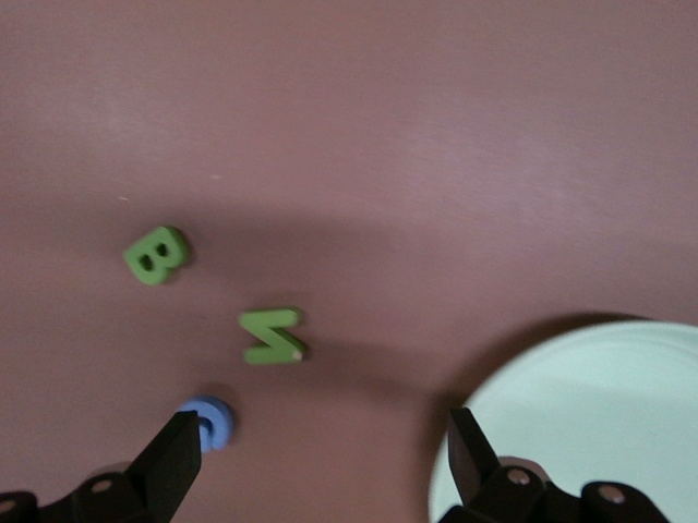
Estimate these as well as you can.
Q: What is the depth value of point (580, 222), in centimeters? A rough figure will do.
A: 22 centimeters
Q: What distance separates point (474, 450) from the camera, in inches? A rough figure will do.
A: 5 inches
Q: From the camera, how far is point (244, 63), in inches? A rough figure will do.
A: 9 inches
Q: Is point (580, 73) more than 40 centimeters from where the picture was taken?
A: no
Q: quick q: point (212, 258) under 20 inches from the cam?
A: yes
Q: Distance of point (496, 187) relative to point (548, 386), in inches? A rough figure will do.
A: 4 inches
